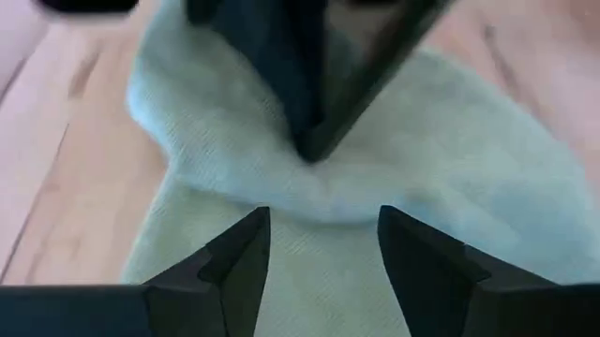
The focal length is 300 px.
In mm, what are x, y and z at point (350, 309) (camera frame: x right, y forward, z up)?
(21, 129, -60)

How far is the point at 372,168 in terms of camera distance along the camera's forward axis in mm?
149

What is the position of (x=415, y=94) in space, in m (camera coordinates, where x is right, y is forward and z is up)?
(0.068, 0.177, 0.044)

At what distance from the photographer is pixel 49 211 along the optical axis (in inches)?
5.78

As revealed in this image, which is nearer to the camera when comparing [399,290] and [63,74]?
[399,290]

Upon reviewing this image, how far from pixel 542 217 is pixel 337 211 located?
9.7 cm

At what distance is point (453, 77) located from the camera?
183 millimetres

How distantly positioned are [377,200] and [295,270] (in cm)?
4.9

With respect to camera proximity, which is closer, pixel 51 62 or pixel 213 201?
pixel 213 201

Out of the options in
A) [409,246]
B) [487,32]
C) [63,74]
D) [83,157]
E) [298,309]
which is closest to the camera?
[409,246]

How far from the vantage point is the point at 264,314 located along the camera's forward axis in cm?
12.6

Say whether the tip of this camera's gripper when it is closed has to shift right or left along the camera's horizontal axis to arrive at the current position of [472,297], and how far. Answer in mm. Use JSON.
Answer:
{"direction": "right", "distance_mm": 22}

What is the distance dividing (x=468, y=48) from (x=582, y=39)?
91mm

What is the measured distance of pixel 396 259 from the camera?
0.293 ft

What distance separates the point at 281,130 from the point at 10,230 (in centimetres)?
13.7

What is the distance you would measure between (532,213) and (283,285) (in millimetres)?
121

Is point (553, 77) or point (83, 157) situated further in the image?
point (553, 77)

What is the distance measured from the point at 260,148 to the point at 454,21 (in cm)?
19.9

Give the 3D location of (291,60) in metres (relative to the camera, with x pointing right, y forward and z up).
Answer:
(-0.003, 0.109, 0.039)

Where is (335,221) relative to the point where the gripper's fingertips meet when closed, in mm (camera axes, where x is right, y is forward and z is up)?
(6, 33, -6)

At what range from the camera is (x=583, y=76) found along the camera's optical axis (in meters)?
0.206

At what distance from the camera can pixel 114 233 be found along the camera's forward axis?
0.143 m

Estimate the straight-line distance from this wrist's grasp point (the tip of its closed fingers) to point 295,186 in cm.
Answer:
3.1

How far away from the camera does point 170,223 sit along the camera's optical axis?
0.457 ft

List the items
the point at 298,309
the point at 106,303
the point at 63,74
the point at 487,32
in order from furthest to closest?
the point at 487,32 → the point at 63,74 → the point at 298,309 → the point at 106,303

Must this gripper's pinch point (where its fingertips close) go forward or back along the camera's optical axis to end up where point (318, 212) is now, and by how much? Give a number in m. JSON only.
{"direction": "forward", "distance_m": 0.031}

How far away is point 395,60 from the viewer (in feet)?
0.258
